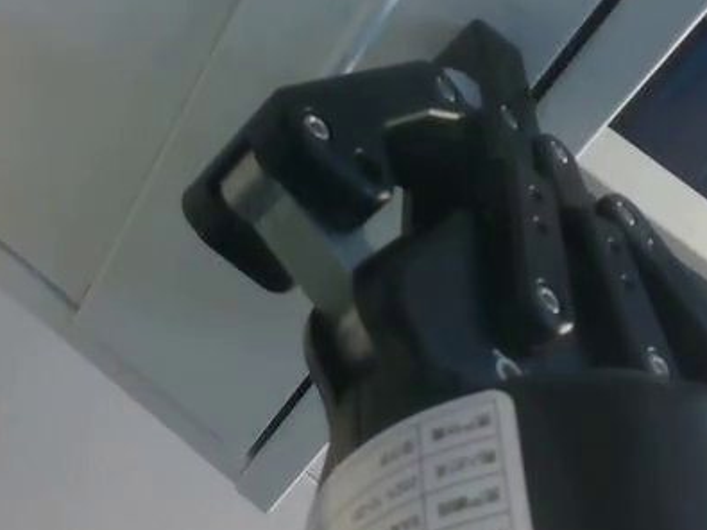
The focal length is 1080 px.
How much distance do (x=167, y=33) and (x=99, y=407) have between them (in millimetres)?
959

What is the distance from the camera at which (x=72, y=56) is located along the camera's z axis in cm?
32.6

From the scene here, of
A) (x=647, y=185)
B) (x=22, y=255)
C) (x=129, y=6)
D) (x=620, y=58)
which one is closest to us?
(x=620, y=58)

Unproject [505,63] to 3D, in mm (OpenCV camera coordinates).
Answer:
(34, -44, 240)

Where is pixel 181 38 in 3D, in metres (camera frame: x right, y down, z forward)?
(-0.049, -0.065, 0.307)

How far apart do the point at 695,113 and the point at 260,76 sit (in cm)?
226.5

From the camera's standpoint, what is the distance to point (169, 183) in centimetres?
33.1

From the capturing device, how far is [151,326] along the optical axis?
36.1 cm

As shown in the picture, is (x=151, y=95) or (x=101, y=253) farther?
(x=101, y=253)

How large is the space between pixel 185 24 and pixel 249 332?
0.10 meters

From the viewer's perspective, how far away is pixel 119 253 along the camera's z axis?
13.86 inches

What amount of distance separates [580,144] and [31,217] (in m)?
0.19

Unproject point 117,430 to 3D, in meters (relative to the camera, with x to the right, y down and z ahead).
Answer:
(-0.262, 0.184, 1.210)

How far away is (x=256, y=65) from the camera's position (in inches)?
11.83

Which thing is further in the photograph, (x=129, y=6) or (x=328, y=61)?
(x=129, y=6)

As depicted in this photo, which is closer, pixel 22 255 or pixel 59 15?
pixel 59 15

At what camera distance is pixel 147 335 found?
1.194ft

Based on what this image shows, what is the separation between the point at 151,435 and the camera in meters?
1.21

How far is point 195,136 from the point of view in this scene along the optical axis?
1.049 feet

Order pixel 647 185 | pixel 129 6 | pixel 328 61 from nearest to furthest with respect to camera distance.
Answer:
pixel 328 61 → pixel 129 6 → pixel 647 185

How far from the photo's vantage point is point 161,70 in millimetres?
315

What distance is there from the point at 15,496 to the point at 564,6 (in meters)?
1.08

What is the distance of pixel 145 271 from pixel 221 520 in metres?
0.90
